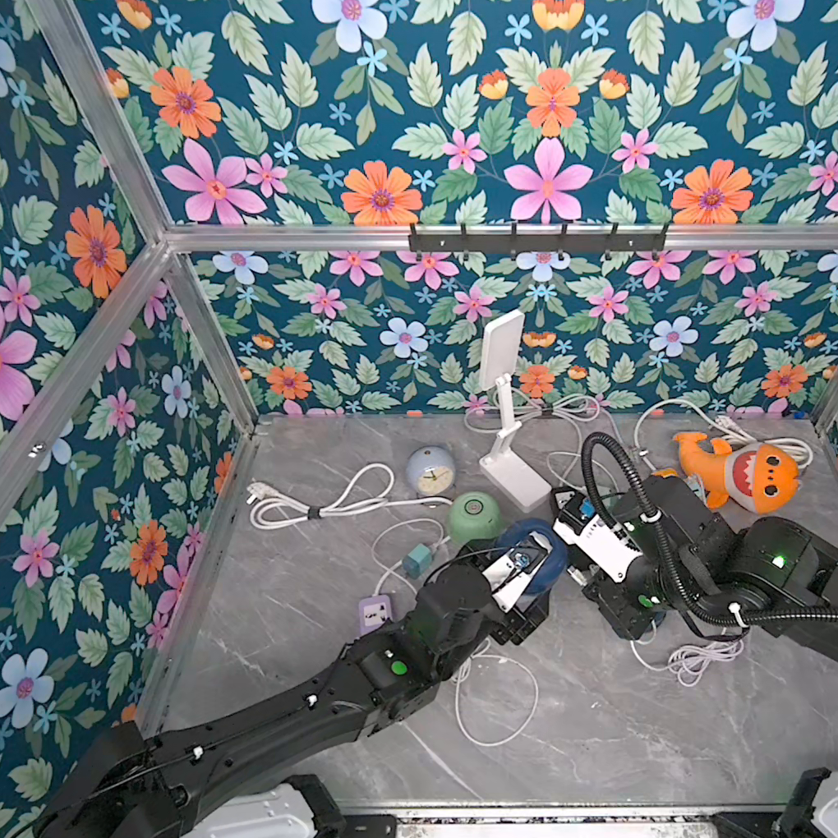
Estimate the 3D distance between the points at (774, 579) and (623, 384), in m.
0.798
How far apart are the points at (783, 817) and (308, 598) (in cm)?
72.6
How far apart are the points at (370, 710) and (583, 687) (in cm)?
42.6
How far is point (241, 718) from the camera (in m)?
0.489
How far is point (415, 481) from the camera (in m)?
1.050
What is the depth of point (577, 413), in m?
1.235
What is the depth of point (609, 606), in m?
0.594
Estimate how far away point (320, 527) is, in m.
1.068
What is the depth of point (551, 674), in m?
0.894
